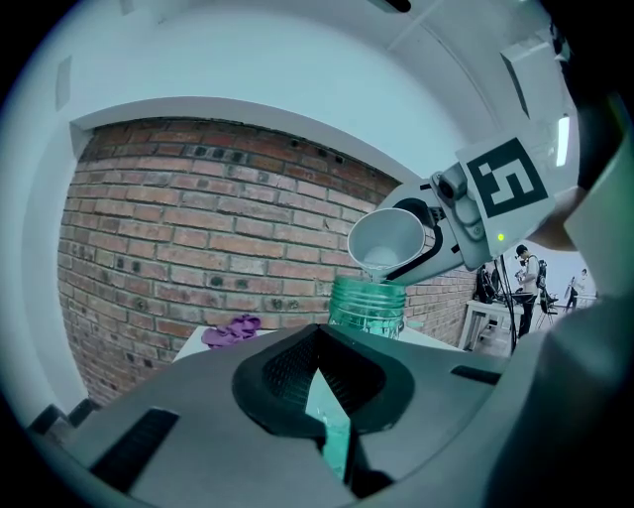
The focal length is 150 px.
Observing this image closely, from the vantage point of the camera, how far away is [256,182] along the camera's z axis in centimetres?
44.6

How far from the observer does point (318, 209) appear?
20.65 inches

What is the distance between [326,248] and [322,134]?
397 millimetres

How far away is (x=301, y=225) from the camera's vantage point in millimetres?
501

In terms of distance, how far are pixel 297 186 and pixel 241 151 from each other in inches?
9.18

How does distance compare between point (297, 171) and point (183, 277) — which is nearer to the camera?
point (183, 277)

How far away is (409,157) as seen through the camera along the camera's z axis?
53.1cm

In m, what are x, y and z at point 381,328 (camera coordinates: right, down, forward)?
(0.049, 0.056, 0.099)

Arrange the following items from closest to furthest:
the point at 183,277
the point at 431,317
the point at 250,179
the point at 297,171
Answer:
the point at 183,277, the point at 250,179, the point at 297,171, the point at 431,317

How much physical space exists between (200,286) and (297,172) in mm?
493

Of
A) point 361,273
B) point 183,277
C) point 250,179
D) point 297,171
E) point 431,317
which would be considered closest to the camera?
point 183,277

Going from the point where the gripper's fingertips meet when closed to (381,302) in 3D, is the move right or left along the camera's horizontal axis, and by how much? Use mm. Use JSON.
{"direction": "right", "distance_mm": 38}

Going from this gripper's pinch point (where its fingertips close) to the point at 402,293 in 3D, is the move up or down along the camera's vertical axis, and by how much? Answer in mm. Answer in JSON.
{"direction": "up", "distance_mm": 24}

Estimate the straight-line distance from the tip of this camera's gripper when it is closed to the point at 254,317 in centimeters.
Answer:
38.9

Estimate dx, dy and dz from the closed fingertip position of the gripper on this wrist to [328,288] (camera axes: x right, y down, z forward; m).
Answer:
(0.040, 0.073, 0.423)

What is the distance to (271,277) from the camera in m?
0.462

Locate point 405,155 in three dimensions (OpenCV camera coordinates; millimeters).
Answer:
(387, -420, 520)

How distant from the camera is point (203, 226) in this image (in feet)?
1.275

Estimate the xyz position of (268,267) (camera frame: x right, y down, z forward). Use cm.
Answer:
(-14.5, 4.4, 46.0)

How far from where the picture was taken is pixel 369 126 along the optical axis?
17.59 inches

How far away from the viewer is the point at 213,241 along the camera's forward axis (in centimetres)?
40.0

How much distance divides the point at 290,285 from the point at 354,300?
40.2cm

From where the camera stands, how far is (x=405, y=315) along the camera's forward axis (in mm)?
696

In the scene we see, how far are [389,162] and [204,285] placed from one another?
0.788m

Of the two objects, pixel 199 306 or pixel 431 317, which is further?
pixel 431 317

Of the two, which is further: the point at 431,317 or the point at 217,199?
the point at 431,317

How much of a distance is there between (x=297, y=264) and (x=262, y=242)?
0.441ft
